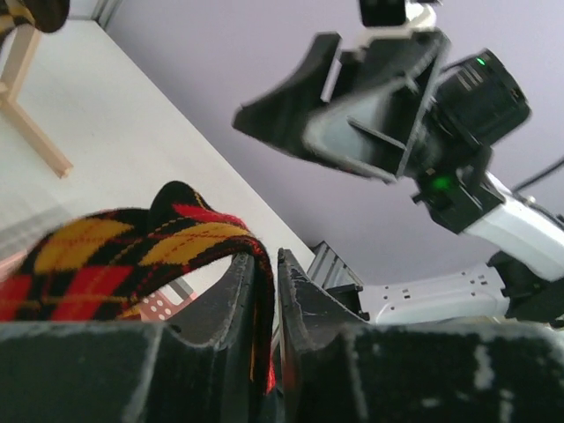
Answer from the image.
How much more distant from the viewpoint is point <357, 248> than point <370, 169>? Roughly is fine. 648 mm
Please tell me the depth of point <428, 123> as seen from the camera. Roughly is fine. 318 mm
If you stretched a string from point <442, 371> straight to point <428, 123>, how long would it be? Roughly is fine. 319 mm
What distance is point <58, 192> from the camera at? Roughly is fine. 503 mm
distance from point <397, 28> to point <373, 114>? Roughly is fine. 98 mm
